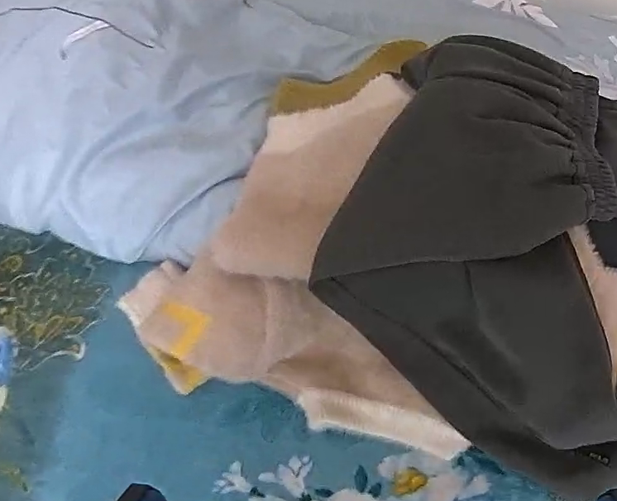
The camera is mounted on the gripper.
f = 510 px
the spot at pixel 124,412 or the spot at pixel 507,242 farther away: the spot at pixel 124,412
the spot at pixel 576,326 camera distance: 12.9in
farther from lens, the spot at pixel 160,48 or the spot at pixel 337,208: the spot at pixel 160,48
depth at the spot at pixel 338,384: 16.2in
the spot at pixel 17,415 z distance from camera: 16.7in
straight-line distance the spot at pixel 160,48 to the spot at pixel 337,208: 12.1in
